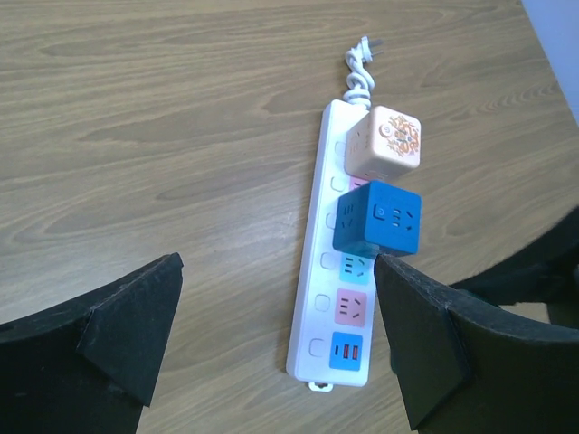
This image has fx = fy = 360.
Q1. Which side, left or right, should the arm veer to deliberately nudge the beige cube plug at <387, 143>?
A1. Right.

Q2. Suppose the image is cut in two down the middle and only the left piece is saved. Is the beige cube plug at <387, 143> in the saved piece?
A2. No.

